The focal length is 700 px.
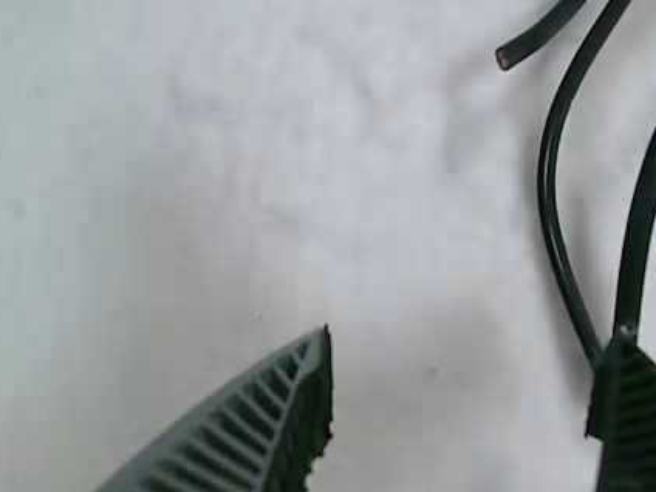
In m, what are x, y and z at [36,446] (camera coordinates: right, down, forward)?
(-0.072, 0.050, 0.182)

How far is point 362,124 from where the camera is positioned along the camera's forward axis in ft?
0.551

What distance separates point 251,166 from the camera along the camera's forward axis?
176 mm

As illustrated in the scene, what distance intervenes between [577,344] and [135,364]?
10.4 cm

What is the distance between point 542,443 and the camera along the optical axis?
0.471ft

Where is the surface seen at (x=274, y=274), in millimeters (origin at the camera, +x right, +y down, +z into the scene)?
(-13, 7, 169)

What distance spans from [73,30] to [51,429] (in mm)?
109

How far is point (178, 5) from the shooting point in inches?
7.56

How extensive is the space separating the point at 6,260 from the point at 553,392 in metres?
0.145

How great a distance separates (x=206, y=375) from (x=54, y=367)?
0.140 ft

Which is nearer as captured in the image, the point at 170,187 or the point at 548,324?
the point at 548,324

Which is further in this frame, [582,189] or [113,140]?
[113,140]

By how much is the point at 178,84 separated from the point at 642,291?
125mm

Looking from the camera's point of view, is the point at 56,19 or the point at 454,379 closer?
the point at 454,379

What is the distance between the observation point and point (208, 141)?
18.1 cm

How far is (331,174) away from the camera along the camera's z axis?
0.552 ft

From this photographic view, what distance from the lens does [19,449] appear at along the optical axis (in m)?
0.183

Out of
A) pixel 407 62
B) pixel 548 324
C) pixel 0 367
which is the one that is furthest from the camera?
pixel 0 367

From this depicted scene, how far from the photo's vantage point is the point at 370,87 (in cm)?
16.9

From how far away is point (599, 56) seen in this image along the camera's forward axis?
0.153 meters

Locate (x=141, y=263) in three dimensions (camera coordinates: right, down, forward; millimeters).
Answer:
(-47, 4, 181)

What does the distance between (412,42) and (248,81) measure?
0.043m

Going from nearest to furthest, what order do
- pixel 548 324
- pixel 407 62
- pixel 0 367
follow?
1. pixel 548 324
2. pixel 407 62
3. pixel 0 367
